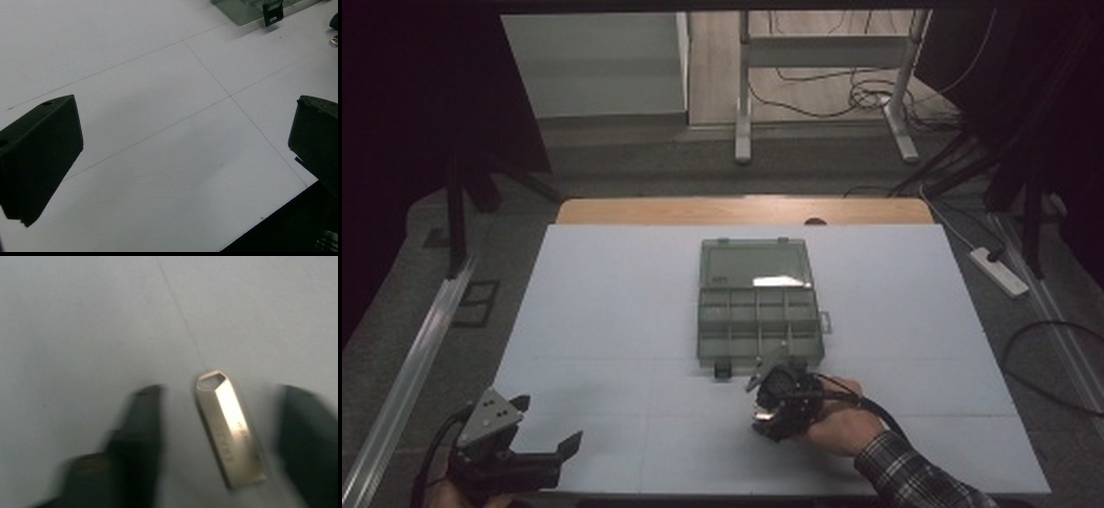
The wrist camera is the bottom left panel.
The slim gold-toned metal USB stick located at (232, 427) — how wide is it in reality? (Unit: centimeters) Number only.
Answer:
1.4
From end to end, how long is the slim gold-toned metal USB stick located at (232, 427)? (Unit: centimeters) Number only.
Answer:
4.0
